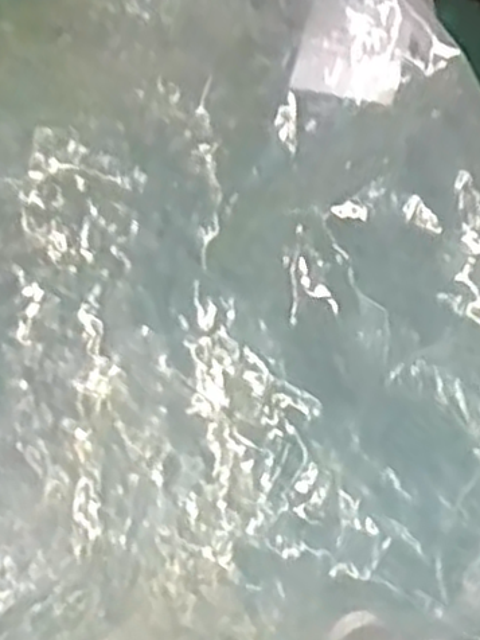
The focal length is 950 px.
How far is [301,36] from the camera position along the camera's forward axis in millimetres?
460

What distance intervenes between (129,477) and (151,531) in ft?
0.080

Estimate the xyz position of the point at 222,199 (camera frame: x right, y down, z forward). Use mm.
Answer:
(-8, -52, 432)

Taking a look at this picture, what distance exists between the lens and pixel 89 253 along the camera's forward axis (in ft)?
1.371

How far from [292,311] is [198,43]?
158 millimetres

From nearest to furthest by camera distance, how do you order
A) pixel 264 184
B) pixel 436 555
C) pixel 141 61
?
pixel 436 555 → pixel 264 184 → pixel 141 61

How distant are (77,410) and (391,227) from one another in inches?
5.93

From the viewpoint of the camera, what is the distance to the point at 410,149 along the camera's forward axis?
1.379 ft

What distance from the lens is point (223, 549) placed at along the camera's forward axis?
339 mm

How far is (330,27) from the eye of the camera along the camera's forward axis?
0.454 metres

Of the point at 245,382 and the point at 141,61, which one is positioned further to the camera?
the point at 141,61

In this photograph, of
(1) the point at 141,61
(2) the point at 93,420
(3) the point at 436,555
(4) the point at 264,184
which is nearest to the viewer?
(3) the point at 436,555

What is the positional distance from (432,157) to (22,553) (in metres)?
0.235

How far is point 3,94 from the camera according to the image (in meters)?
0.468

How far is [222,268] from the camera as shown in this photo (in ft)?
1.355

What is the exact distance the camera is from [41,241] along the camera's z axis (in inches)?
16.55

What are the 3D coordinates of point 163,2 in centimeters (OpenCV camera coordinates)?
(-3.7, -15.4, 49.2)

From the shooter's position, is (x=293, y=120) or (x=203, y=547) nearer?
(x=203, y=547)

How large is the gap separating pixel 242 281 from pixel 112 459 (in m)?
0.097

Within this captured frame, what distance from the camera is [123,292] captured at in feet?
1.345

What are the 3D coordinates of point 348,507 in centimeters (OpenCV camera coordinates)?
(4.1, 7.0, 34.8)

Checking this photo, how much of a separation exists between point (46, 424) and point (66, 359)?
0.098 ft

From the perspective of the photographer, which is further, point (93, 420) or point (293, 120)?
point (293, 120)
